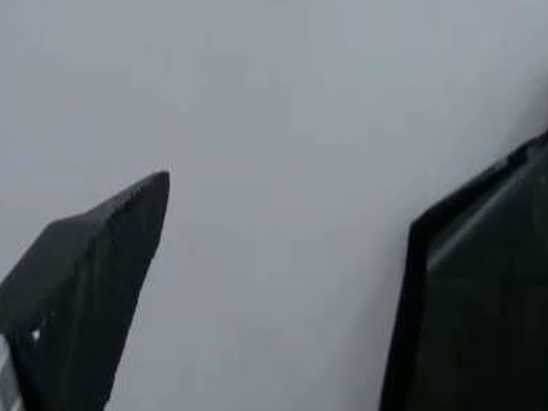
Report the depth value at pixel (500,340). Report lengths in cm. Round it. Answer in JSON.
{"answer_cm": 45}
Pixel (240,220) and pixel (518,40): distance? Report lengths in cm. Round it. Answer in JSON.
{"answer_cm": 30}
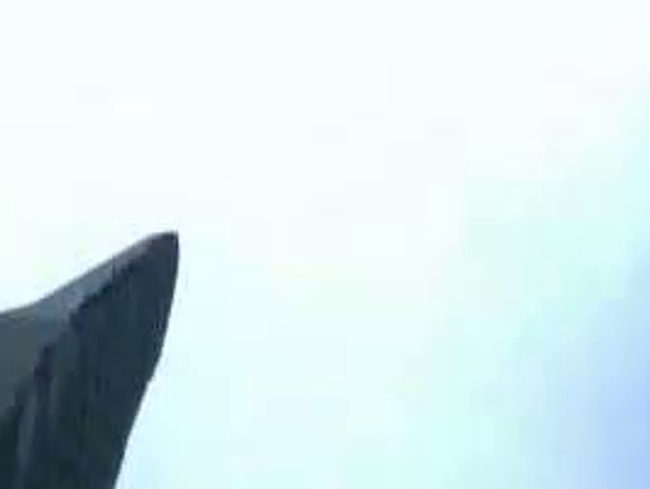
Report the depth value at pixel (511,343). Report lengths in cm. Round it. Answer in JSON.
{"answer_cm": 48}
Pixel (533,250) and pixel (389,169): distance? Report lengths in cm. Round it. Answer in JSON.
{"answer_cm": 9}
